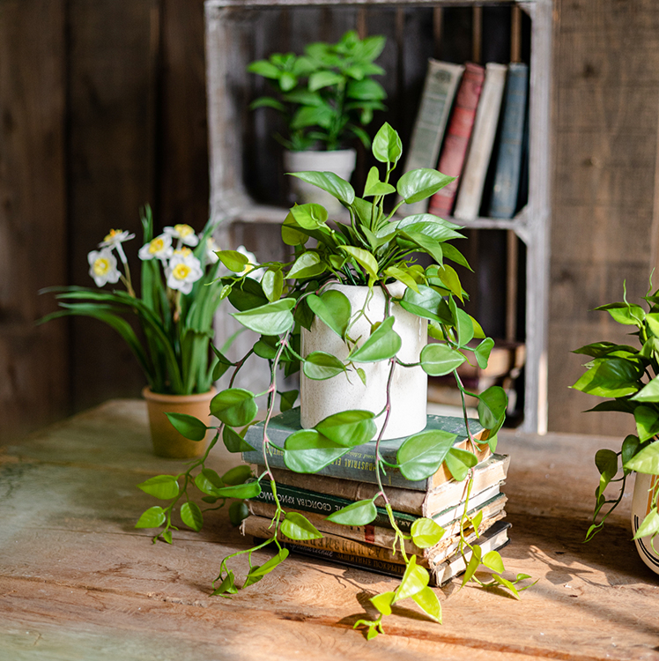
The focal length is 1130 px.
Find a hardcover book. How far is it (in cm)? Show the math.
Location: (373, 549)
Opposite edges: (240, 531), (499, 520)
Apparent size = √((499 − 240)² + (531 − 520)²) = 259 px
Actual size ≈ 22.8 cm
Distance = focal length × actual size ÷ apparent size = 1130 × 22.8 ÷ 259 = 99.5 cm
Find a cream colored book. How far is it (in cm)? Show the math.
Location: (481, 144)
Opposite edges: (463, 219), (499, 64)
Apparent size = √((499 − 463)² + (219 − 64)²) = 159 px
Actual size ≈ 22.6 cm
Distance = focal length × actual size ÷ apparent size = 1130 × 22.6 ÷ 159 = 160.6 cm
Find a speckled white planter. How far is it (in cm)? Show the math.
Location: (374, 372)
Opposite edges: (374, 289), (378, 432)
Apparent size = √((378 − 374)² + (432 − 289)²) = 143 px
Actual size ≈ 12.3 cm
Distance = focal length × actual size ÷ apparent size = 1130 × 12.3 ÷ 143 = 97.2 cm
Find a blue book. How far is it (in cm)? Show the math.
Location: (362, 453)
Opposite edges: (242, 453), (487, 455)
Apparent size = √((487 − 242)² + (455 − 453)²) = 245 px
Actual size ≈ 21.2 cm
Distance = focal length × actual size ÷ apparent size = 1130 × 21.2 ÷ 245 = 97.8 cm
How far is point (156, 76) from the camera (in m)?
1.951
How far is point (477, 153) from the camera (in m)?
1.612
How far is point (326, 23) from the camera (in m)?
1.825
